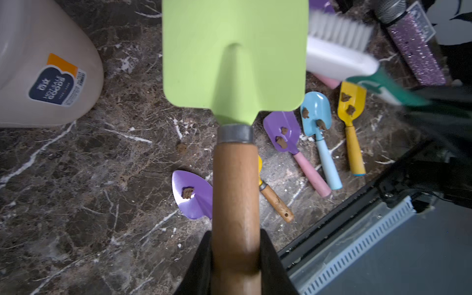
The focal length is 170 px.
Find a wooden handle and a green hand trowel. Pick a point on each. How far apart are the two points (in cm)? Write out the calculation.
Wooden handle: pixel (236, 231), depth ≈ 6.8 cm
Green hand trowel: pixel (235, 45), depth ≈ 8.3 cm
Offset across the image ≈ 8.0 cm
Depth offset = 8.3 − 6.8 = 1.5 cm
Distance = √(offset across the image² + depth offset²) = √(8.0² + 1.5²) = 8.1 cm
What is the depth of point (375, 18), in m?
0.400
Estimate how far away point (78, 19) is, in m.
0.293
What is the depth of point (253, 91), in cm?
8.5
